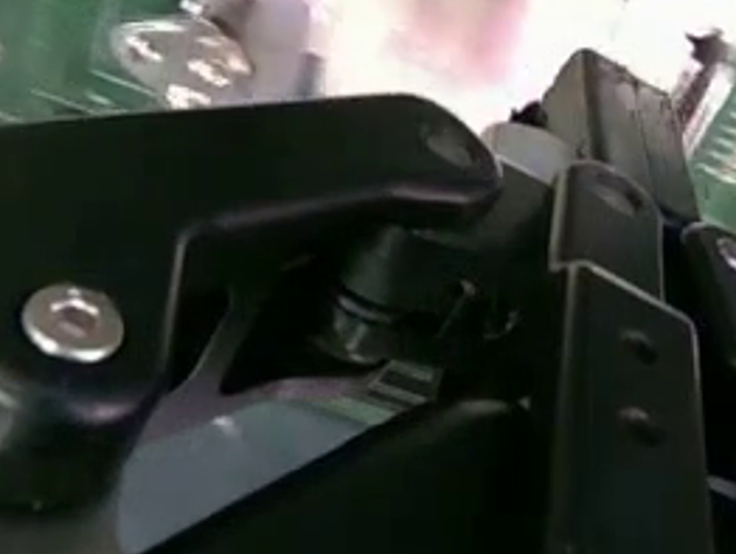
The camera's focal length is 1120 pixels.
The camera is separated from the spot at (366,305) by 4.4 inches.
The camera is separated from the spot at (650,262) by 4.4 inches.
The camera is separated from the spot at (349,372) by 4.5 inches.
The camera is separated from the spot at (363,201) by 4.1 inches.
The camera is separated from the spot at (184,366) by 4.0 inches.
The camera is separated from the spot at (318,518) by 3.0 inches.
